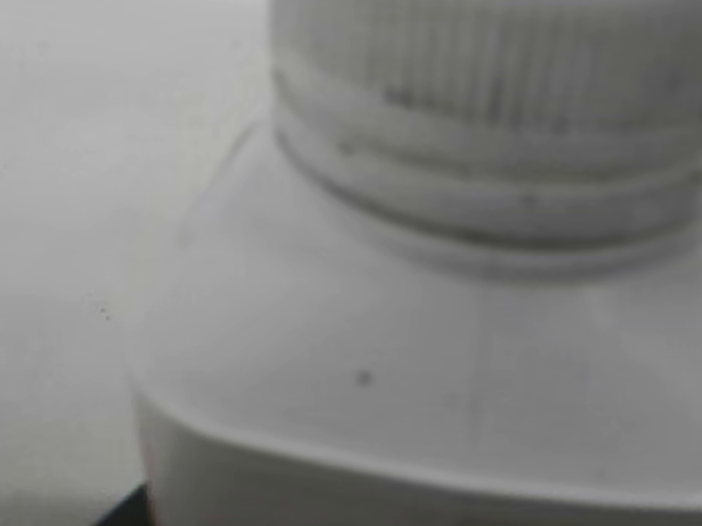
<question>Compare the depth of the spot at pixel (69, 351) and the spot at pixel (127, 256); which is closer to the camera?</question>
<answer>Between the spot at pixel (127, 256) and the spot at pixel (69, 351), the nearer to the camera turns out to be the spot at pixel (69, 351).</answer>
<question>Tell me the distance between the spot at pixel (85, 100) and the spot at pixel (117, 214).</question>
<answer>In the real scene, the spot at pixel (85, 100) and the spot at pixel (117, 214) are separated by 6.9 centimeters, point to point.</answer>
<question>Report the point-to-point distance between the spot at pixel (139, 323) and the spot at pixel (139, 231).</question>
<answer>Taking depth into account, the spot at pixel (139, 323) and the spot at pixel (139, 231) are 3.7 centimeters apart.</answer>
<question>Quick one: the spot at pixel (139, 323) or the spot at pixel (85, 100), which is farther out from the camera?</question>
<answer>Of the spot at pixel (85, 100) and the spot at pixel (139, 323), the camera is farther from the spot at pixel (85, 100).</answer>
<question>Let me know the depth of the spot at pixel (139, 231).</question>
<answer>The spot at pixel (139, 231) sits 21.3 centimeters from the camera.</answer>
